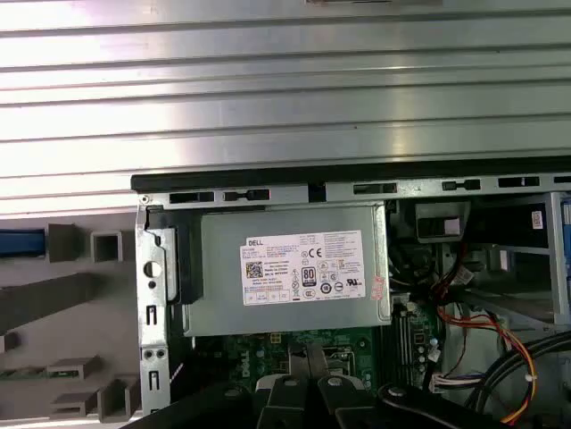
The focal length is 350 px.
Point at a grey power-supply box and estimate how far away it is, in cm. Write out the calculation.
Position in the image: (286, 268)
Edges: (203, 274), (387, 263)
Apparent size = √((387 − 203)² + (274 − 263)²) = 184 px
Actual size ≈ 11.6 cm
Depth = focal length × actual size ÷ apparent size = 350 × 11.6 ÷ 184 = 22.1 cm
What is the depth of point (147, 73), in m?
0.384
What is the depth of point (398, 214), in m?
0.376
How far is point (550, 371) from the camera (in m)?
0.379
